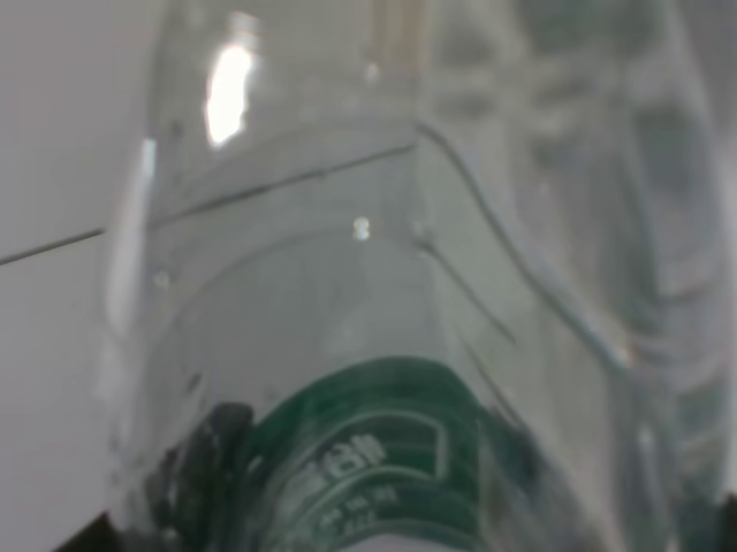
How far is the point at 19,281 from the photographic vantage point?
34.8 cm

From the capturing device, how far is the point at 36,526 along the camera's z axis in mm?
347

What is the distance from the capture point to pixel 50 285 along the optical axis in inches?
14.01

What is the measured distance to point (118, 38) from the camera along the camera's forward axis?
1.192ft

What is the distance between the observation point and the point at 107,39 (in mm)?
362

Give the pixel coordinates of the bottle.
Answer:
[346, 289]

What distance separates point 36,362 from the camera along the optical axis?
349 mm

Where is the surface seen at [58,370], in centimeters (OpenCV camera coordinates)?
(-15.5, 5.0, 35.5)

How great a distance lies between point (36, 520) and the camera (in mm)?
346

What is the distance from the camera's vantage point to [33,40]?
1.155 ft

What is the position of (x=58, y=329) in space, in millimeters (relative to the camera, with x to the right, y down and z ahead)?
(-156, 29, 356)
